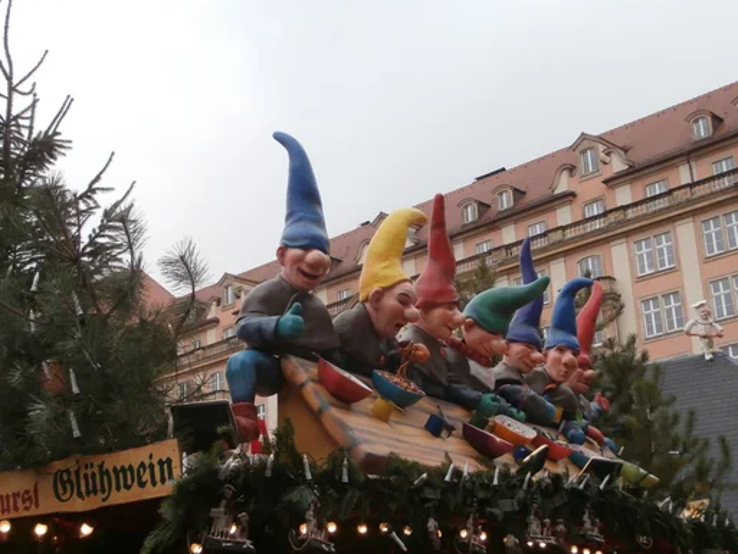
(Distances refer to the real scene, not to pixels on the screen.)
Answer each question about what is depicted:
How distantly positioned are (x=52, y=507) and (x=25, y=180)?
3012 millimetres

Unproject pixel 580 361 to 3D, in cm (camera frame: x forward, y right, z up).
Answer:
(1260, 260, -105)

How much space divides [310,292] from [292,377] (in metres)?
0.86

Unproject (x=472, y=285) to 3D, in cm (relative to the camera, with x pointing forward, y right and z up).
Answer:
(1664, 168, -14)

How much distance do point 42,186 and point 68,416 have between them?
174 cm

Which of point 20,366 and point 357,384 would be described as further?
point 357,384

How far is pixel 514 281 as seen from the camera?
38700 mm

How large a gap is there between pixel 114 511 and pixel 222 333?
115ft

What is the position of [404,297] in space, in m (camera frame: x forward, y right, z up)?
(8.82, 0.31, -0.17)

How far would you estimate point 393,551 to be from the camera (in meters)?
8.46

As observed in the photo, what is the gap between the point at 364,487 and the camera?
635 cm

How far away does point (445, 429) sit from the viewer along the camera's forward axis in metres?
8.87

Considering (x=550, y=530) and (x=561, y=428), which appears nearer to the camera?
(x=550, y=530)

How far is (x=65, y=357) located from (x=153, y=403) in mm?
625

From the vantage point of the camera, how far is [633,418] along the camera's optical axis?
49.3 feet

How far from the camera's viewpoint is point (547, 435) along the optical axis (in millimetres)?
10556

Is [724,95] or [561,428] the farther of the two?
[724,95]

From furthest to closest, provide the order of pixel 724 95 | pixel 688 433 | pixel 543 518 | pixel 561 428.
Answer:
pixel 724 95 > pixel 688 433 > pixel 561 428 > pixel 543 518

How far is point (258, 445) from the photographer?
6889 millimetres

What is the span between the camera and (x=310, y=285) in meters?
8.40

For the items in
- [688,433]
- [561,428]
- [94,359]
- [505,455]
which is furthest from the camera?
[688,433]

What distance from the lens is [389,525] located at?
267 inches

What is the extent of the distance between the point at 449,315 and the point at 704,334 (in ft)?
39.7
